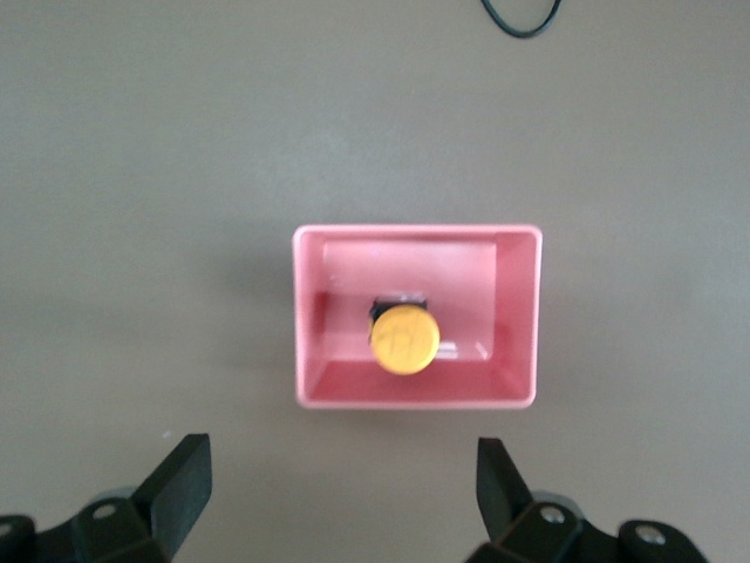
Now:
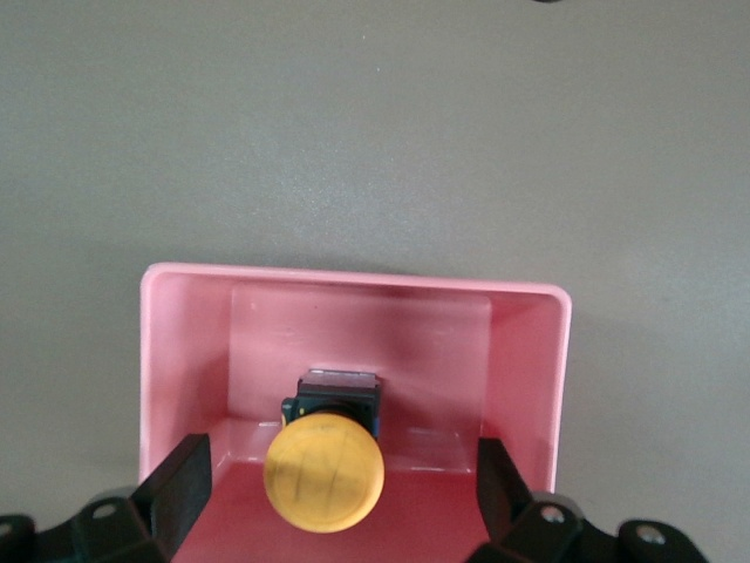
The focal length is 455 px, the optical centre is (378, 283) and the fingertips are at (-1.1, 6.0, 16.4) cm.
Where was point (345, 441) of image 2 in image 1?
[417, 318]
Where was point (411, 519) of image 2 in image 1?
[451, 381]
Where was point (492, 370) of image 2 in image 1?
[498, 289]
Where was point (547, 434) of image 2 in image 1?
[531, 318]
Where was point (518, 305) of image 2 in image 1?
[511, 243]
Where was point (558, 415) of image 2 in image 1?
[537, 308]
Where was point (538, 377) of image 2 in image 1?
[525, 285]
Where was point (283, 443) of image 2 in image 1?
[382, 323]
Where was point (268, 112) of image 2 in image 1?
[340, 124]
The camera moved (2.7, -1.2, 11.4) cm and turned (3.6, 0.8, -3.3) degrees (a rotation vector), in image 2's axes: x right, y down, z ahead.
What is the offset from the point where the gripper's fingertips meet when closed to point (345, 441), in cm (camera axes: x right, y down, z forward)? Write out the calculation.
Match in image 1: (417, 318)
Lens distortion: small
Corrected for the turn = (417, 318) rotated by (-3.6, -0.8, 3.3) degrees = (408, 349)
Parallax in y = 349 - 441 = -92 px
Pixels from centre = 349 - 283 = 66 px
Depth = (focal length · move down - pixels from centre · move ahead) / parallax = (455 · (-1.2) - 66 · 11.4) / (-92) = (-546 - 752.4) / (-92) = -1298.4 / (-92) = 14.1 cm
Right of the camera = (x - centre x) · depth / focal length = (345 - 378) · 14.1 / 455 = -1.0 cm
Down from the camera = (y - centre y) · depth / focal length = (441 - 283) · 14.1 / 455 = 4.9 cm
Offset = (right, down, depth) - fingertips = (-1.0, 4.9, 14.1) - (-1.1, 6.0, 16.4) = (0.1, -1.1, -2.3) cm
Between the fingers? maybe
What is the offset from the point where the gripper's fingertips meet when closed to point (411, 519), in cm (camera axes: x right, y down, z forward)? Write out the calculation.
Match in image 1: (451, 381)
Lens distortion: small
Corrected for the turn = (451, 381) rotated by (-3.6, -0.8, 3.3) degrees = (439, 415)
Parallax in y = 415 - 519 = -104 px
Pixels from centre = 415 - 283 = 132 px
Depth = (focal length · move down - pixels from centre · move ahead) / parallax = (455 · (-1.2) - 132 · 11.4) / (-104) = (-546 - 1504.8) / (-104) = -2050.8 / (-104) = 19.7 cm
Right of the camera = (x - centre x) · depth / focal length = (411 - 378) · 19.7 / 455 = 1.4 cm
Down from the camera = (y - centre y) · depth / focal length = (519 - 283) · 19.7 / 455 = 10.2 cm
Offset = (right, down, depth) - fingertips = (1.4, 10.2, 19.7) - (-1.1, 6.0, 16.4) = (2.5, 4.2, 3.3) cm
Between the fingers? no
